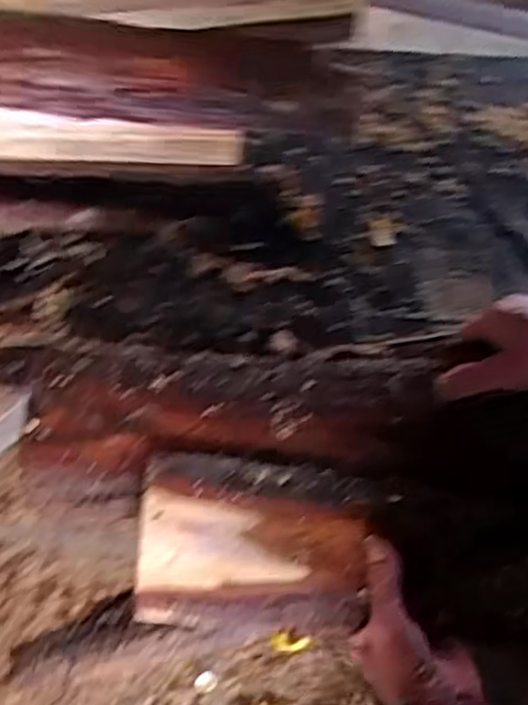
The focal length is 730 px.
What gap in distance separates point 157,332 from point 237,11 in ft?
1.240

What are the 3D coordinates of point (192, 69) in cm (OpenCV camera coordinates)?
(-8.1, -31.5, 84.6)

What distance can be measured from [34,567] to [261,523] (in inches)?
39.21

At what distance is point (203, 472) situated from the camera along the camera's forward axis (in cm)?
55.3

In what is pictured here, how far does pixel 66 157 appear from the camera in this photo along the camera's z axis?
2.818ft

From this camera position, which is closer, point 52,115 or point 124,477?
point 124,477

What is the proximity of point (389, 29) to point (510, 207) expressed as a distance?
1.780 metres

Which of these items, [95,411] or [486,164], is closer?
[95,411]

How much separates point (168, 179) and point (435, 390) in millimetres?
456

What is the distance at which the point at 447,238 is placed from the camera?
86.9cm

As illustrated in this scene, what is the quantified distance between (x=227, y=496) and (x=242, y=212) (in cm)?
42.9

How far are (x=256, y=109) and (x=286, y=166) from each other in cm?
7.9

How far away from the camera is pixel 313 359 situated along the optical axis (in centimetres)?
61.7

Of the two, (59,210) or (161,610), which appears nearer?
(161,610)

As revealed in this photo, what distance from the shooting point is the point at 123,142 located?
85.9 cm

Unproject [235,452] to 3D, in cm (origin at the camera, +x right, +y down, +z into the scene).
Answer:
(-2.2, 7.9, 56.7)

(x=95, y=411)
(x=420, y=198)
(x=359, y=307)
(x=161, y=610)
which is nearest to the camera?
(x=161, y=610)

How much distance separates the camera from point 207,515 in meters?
0.535

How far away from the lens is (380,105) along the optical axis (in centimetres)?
96.6

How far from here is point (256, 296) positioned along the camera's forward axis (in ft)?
2.610

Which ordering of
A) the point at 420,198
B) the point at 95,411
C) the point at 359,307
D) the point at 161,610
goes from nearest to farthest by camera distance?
the point at 161,610, the point at 95,411, the point at 359,307, the point at 420,198

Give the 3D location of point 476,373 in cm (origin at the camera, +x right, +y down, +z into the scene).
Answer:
(16.8, 1.7, 58.9)

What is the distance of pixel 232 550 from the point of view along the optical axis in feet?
1.741
